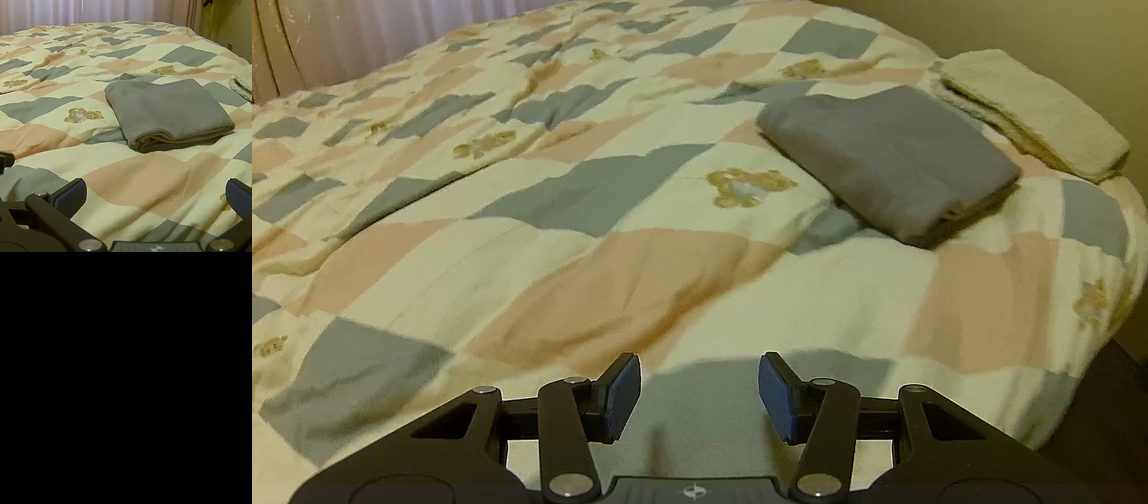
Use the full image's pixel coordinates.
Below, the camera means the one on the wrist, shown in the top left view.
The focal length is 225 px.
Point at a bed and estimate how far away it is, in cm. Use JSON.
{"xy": [161, 175], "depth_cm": 30.6}
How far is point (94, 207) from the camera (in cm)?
24.7
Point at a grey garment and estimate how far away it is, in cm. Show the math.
Position in the image: (167, 112)
Edges: (117, 118), (221, 106)
Size in pixels = sqrt((221 - 117)^2 + (118 - 106)^2) = 105 px
Actual size: about 20.9 cm
Distance from the camera = focal length * actual size / size in pixels = 225 * 20.9 / 105 = 44.8 cm
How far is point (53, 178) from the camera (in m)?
0.27
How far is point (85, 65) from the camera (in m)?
0.70
